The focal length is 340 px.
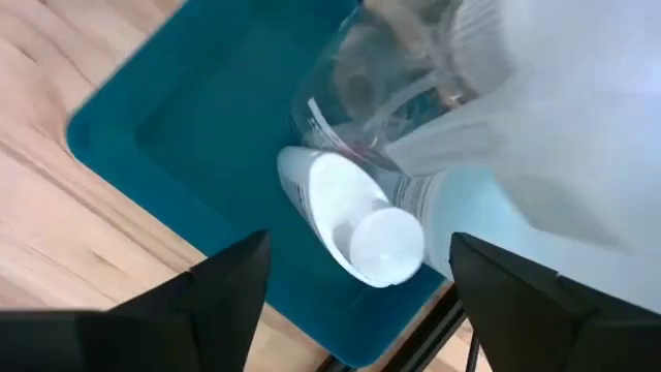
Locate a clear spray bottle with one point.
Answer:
(376, 88)

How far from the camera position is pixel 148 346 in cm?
4.7

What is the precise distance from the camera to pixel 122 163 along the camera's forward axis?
8.91 inches

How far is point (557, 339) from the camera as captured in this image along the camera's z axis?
0.205ft

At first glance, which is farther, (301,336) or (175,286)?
(301,336)

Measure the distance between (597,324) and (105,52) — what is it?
30.9cm

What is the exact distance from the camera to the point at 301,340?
0.307 metres

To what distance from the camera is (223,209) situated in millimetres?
275

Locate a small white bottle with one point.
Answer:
[346, 212]

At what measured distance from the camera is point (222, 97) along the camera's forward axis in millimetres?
265

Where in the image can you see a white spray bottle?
(547, 134)

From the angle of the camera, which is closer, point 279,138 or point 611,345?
point 611,345

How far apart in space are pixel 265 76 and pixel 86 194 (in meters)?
0.165

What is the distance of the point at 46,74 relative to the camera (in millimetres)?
239

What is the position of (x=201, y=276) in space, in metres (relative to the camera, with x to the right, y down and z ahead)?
(-0.028, 0.019, 0.073)

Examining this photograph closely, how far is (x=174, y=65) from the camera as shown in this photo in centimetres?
23.6

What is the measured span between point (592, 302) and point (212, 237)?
0.755 feet

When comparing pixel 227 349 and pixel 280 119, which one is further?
pixel 280 119

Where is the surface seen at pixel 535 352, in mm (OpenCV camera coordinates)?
(42, 34, 68)

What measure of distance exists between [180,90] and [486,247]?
24.7cm
